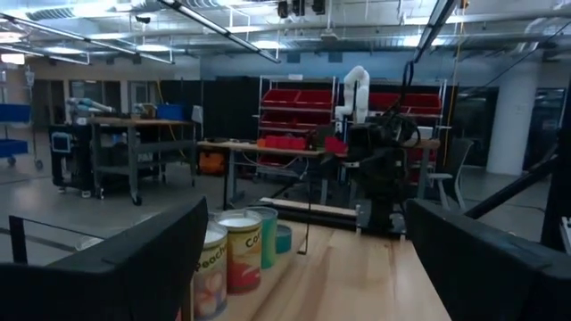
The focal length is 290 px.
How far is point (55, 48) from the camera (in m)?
4.879
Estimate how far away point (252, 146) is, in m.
3.191
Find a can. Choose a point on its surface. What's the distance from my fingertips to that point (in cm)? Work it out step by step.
Where the fingertips would meet: pixel (314, 213), depth ~ 11.0 cm
Can: pixel (241, 221), depth ~ 39.7 cm
Forward = object depth - fingertip depth = 39.7 - 11.0 = 28.7 cm
Right of the fingertips ~ -7.3 cm
Down from the fingertips ~ 6.1 cm
Total distance = sqrt(forward**2 + right**2 + down**2) = sqrt(28.7**2 + (-7.3)**2 + 6.1**2) = 30.2 cm
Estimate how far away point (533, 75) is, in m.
4.231
